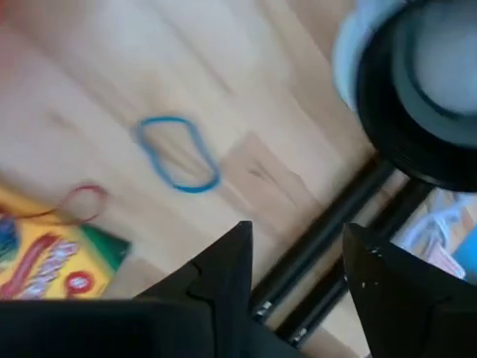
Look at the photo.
Compared with the jaws, the blue clip at (177, 153) is off to the left.
The card box at (20, 250) lies roughly 19.8 centimetres from the fingertips.
The blue clip at (177, 153) lies ahead of the gripper tips, along the gripper axis, by 13.8 centimetres.
Moving straight along its axis, the tool tip reaches the level of the black frame rail at (322, 233) after 16.5 centimetres.
Taken left-right from the claw, the black frame rail at (322, 233) is located 3.8 centimetres right.
